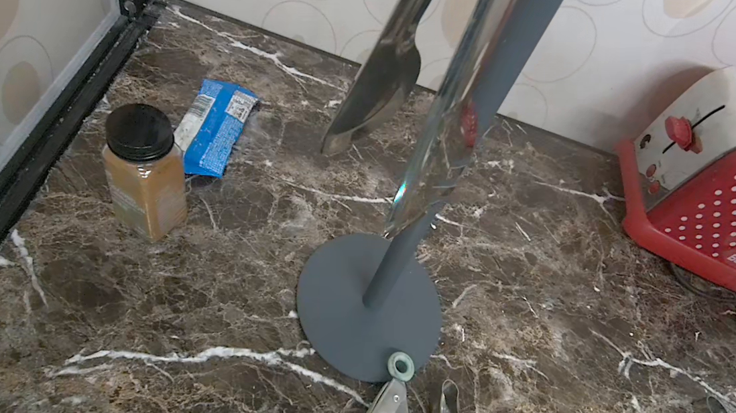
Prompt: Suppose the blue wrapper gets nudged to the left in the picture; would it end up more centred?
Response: no

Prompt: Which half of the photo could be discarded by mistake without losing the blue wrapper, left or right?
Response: right

